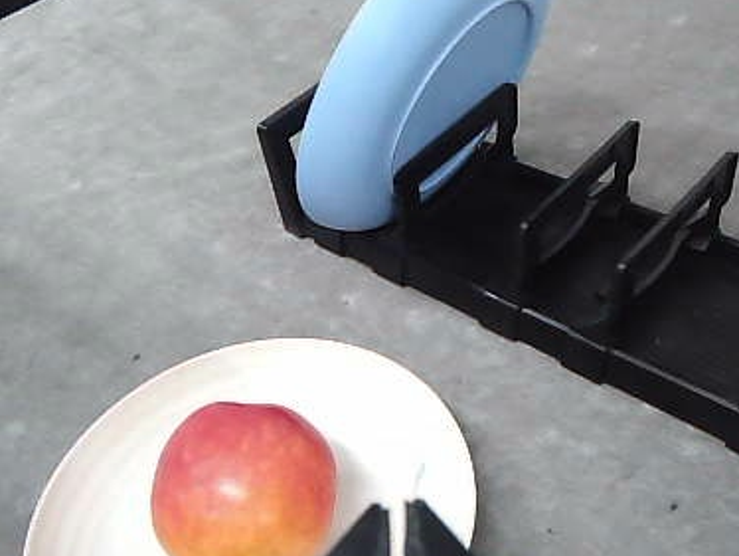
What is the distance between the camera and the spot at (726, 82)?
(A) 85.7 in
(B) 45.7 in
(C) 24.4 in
(C) 24.4 in
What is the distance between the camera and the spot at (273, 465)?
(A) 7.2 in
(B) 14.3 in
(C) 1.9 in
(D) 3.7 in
(B) 14.3 in
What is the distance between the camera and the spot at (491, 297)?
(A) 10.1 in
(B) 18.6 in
(B) 18.6 in
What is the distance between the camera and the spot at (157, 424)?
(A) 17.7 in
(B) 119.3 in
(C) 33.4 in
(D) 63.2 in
(A) 17.7 in
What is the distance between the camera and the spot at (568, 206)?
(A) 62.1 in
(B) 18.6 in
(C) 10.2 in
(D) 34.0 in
(B) 18.6 in
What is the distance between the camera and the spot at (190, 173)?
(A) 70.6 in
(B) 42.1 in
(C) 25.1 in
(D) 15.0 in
(C) 25.1 in
